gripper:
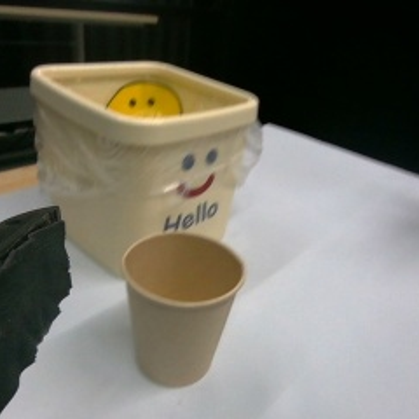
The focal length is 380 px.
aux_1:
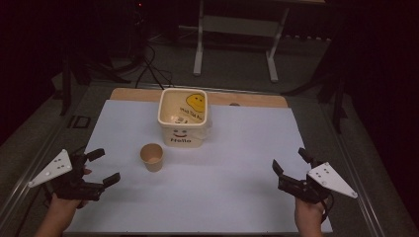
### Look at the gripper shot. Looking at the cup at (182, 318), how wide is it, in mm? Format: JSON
{"result_mm": 58}

